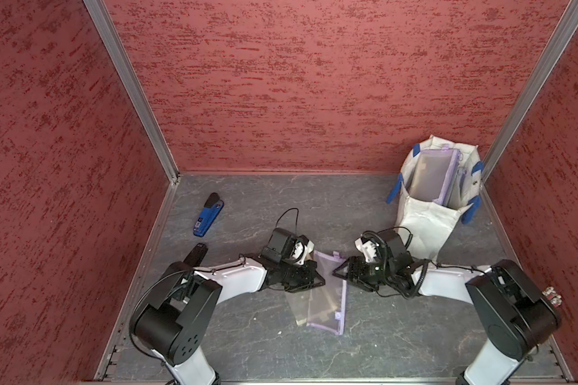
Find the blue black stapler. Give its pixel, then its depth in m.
(214, 204), 1.119 m
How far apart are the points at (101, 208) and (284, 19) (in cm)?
68.9
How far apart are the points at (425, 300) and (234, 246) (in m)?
0.59
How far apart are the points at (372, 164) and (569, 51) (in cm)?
64.2
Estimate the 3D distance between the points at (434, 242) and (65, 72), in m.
1.02
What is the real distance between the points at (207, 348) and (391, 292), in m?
0.52
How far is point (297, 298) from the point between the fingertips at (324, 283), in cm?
9.4
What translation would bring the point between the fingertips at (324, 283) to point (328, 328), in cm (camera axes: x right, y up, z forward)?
0.8, -10.7, -4.4
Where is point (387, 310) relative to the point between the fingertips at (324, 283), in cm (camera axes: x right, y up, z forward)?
17.6, -7.7, 0.7
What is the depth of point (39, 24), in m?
0.66
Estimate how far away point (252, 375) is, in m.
0.79
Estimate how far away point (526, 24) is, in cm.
85.2
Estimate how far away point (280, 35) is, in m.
0.86
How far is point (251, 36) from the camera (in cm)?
86.3
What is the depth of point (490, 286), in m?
0.50
